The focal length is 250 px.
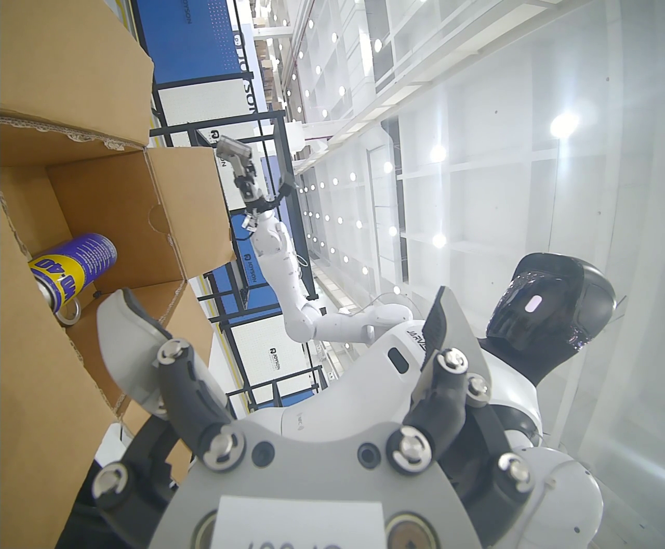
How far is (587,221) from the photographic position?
220.8cm

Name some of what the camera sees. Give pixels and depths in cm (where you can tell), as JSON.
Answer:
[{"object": "spray can", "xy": [72, 264], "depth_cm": 29.1}, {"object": "box wall", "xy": [37, 363]}]

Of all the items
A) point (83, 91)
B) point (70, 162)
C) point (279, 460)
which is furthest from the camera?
point (70, 162)

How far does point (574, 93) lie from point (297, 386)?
4.662 m

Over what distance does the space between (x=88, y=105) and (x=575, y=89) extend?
3.451 meters

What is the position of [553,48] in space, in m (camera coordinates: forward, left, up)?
(2.007, -2.199, 2.149)

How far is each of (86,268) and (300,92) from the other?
778.0 centimetres

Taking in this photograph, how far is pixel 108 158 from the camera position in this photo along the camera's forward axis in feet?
1.184

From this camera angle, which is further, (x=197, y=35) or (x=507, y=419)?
(x=197, y=35)

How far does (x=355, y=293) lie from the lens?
6806 mm

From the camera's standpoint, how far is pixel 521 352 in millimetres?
460

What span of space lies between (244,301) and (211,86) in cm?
267.9

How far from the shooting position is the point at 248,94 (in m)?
2.687

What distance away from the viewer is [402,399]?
40.9 centimetres

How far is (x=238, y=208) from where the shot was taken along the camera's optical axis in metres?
3.047

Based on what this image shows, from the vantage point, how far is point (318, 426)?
0.459 metres

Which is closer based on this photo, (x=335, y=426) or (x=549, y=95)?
(x=335, y=426)

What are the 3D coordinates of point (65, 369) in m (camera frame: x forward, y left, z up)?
(0.151, 0.165, -0.059)
